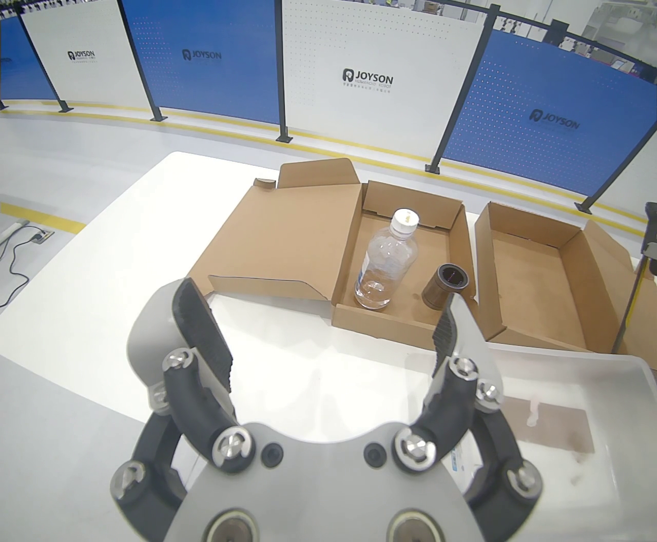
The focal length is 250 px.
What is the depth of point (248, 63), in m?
1.977
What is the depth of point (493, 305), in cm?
38.5
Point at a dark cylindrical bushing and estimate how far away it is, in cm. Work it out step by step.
Position in the image: (445, 287)
Edge pixels: (425, 304), (461, 268)
Size in the image = √((461 − 425)² + (304 − 268)²) = 51 px
True size ≈ 8.2 cm
Distance = focal length × true size ÷ size in the image = 250 × 8.2 ÷ 51 = 40.2 cm
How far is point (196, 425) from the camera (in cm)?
6.7
